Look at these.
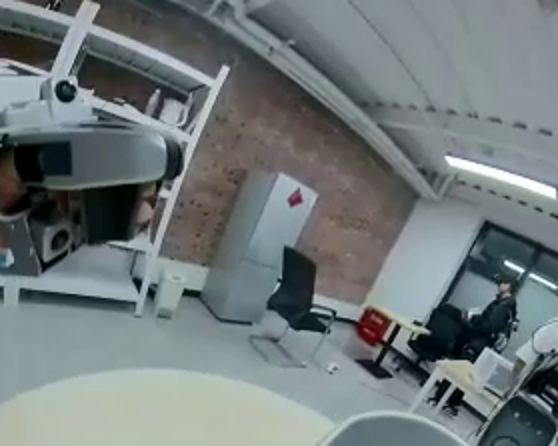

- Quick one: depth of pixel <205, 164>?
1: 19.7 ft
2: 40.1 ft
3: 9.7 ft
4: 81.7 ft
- 3
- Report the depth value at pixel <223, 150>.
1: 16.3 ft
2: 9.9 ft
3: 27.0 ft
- 2
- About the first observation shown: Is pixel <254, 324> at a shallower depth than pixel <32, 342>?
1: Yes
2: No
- 2
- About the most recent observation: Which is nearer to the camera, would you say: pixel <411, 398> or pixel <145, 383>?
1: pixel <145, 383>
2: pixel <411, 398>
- 1
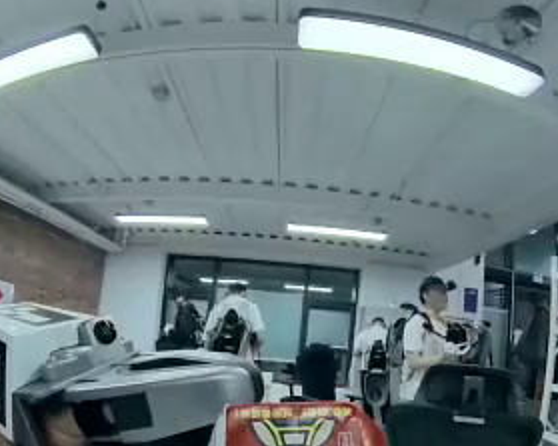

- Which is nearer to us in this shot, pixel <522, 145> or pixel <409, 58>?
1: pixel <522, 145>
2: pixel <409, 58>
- 2
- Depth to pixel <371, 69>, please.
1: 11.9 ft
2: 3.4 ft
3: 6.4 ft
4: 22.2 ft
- 3
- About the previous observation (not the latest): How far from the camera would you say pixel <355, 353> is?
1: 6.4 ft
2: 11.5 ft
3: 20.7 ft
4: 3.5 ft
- 2
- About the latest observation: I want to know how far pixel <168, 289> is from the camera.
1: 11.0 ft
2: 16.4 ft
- 2
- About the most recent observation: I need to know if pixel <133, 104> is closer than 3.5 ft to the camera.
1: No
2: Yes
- 1
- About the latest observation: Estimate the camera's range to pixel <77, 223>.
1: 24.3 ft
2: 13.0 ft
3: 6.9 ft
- 2
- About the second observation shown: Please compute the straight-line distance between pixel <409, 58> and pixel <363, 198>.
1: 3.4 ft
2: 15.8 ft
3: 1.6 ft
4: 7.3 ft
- 4
